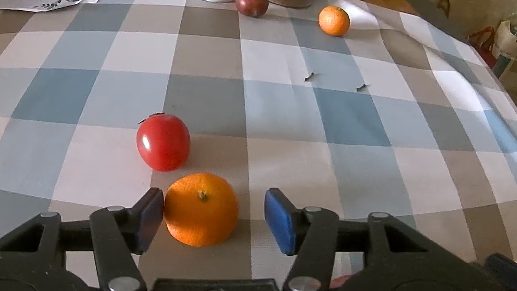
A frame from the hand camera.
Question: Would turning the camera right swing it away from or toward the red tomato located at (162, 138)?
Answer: away from

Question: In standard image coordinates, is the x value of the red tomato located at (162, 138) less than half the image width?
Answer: yes

